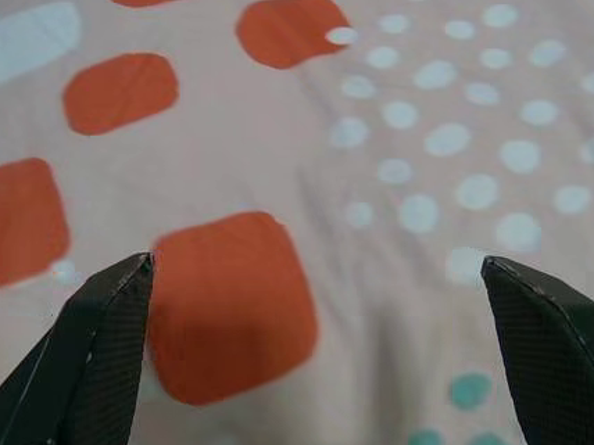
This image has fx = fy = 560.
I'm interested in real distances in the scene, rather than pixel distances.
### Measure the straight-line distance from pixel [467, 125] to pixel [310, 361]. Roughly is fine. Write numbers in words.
eleven centimetres

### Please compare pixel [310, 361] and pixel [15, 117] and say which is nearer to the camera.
pixel [310, 361]

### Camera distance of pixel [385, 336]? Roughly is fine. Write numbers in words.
nineteen centimetres

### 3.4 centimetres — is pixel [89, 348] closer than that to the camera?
no

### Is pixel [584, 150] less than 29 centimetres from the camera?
yes

